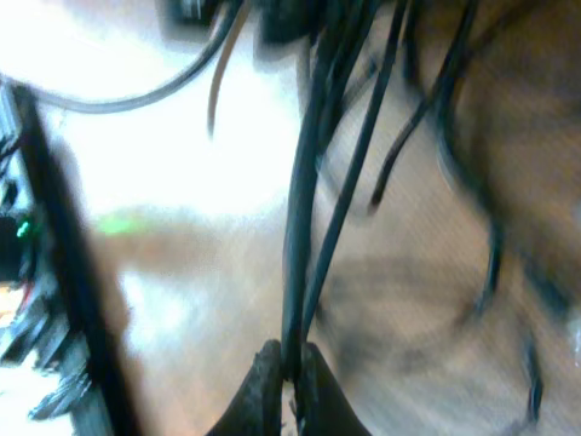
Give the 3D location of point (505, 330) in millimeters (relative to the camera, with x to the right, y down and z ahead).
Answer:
(73, 38, 132)

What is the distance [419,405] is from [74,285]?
0.282 meters

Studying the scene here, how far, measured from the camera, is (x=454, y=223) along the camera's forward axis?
0.473ft

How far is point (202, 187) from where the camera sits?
0.236 metres

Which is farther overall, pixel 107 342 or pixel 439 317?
pixel 107 342

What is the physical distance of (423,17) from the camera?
153mm

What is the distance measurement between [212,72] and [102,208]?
0.156m

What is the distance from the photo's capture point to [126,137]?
29.5 cm

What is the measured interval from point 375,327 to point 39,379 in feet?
1.009

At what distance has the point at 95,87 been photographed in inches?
13.04

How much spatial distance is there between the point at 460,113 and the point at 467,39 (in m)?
0.027

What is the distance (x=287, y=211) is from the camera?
193 mm

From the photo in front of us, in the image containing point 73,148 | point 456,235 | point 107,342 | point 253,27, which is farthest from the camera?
point 73,148

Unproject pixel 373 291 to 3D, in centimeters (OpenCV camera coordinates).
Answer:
(3.5, 3.1, 16.4)

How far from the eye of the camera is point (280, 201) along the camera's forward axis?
19.8 cm

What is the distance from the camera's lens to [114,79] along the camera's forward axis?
310mm

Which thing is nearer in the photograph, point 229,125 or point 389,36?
point 389,36

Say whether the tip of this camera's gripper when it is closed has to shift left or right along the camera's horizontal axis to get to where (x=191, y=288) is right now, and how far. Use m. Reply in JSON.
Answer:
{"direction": "left", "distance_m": 0.061}

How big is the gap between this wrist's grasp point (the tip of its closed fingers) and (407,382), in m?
0.080

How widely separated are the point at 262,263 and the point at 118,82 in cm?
20.3

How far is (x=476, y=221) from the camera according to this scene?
13.9 centimetres

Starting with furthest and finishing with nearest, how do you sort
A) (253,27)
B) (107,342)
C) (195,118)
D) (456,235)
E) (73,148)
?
(73,148) > (107,342) > (195,118) > (253,27) > (456,235)

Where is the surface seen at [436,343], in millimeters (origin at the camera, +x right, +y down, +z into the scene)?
(55, 47, 147)

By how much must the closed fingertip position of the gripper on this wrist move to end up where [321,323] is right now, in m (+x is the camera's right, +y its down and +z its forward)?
(0.013, 0.014, 0.085)

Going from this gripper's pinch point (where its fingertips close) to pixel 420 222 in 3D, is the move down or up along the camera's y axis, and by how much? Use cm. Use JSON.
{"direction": "up", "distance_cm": 3.3}

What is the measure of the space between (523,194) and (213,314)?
169mm
